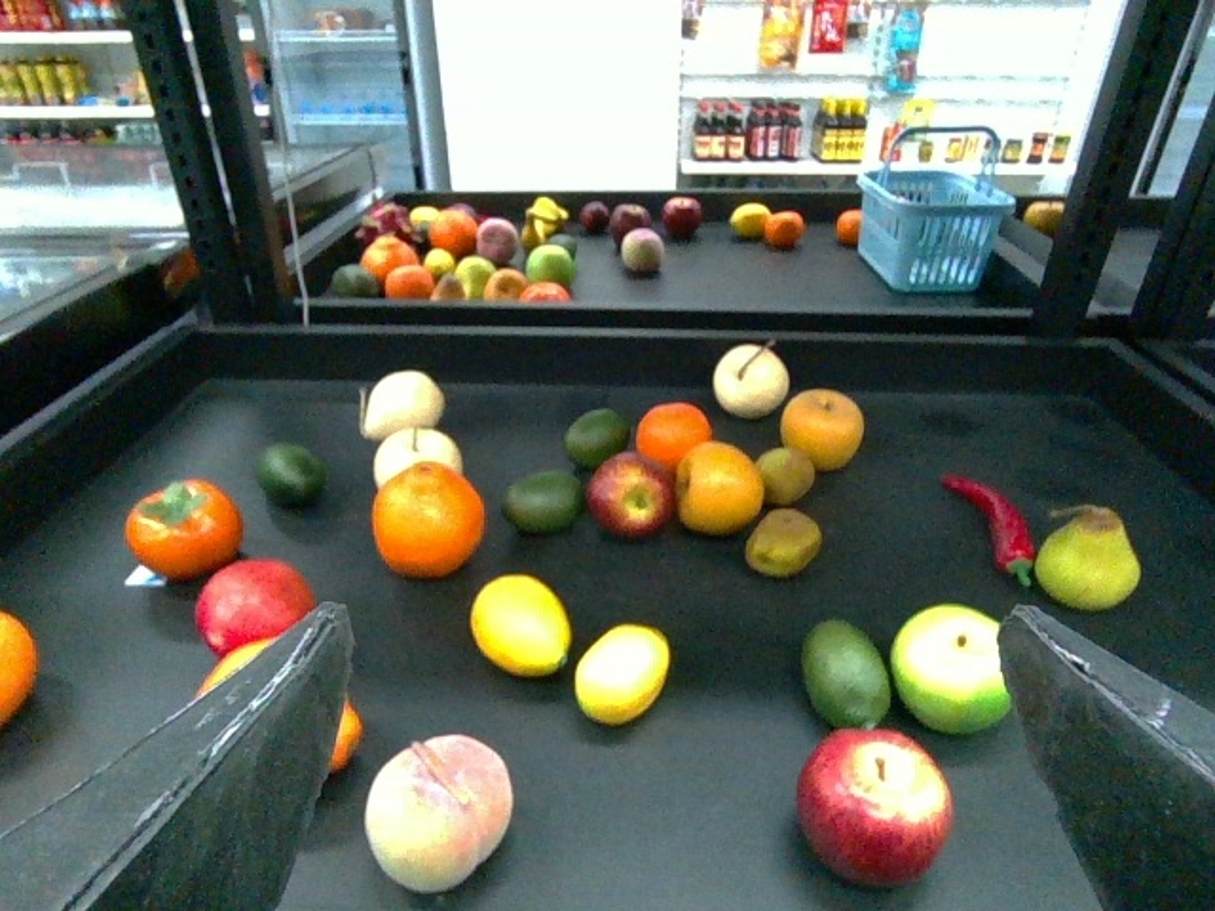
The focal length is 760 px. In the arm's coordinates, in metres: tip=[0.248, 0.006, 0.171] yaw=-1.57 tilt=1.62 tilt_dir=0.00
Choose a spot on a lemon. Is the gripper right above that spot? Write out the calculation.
Lemon: at (625, 672)
Going straight down, the gripper lands: below the picture
Gap right in the picture: about -0.004 m
Gap up in the picture: about 0.313 m
Picture right, in the arm's axes = (cos(yaw), sin(yaw)) = (cos(-1.57), sin(-1.57)) = (0.001, -1.000)
Picture up, in the arm's axes = (-sin(yaw), cos(yaw)) = (1.000, 0.001)
Move = gap right * picture right + gap up * picture up = -0.004 * (0.001, -1.000) + 0.313 * (1.000, 0.001) = (0.313, 0.004) m
Target = tip + move = (0.248, 0.006) + (0.313, 0.004) = (0.561, 0.010) m
Length of the move = sqrt(0.313^2 + 0.004^2) = 0.313 m
Lined up (within 0.02 m)? 0.313 >= 0.02, so no
